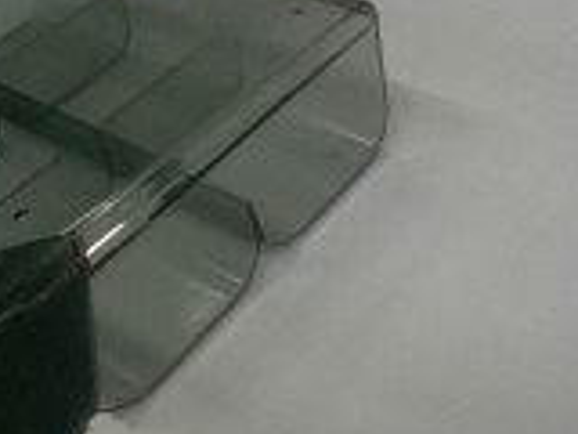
Question: Pick the nearer of the spot at <204, 113> and the spot at <334, 66>. Reply in plain English.
Answer: It looks like the spot at <334, 66> is nearer.

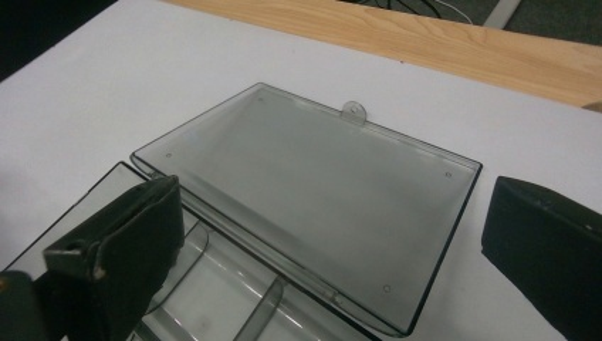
Question: Pick the nearer of the spot at <41, 43> and the spot at <340, 185>. Reply in plain English.
Answer: It looks like the spot at <340, 185> is nearer.

